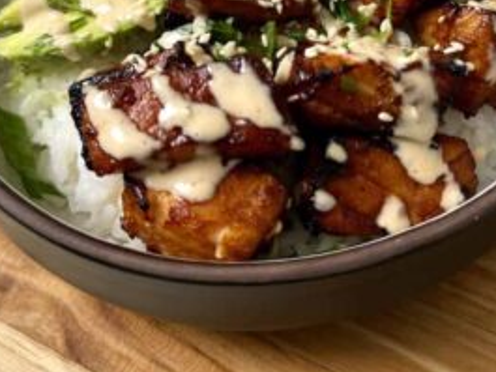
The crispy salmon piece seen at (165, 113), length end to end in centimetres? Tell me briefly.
Approximately 5.0 centimetres.
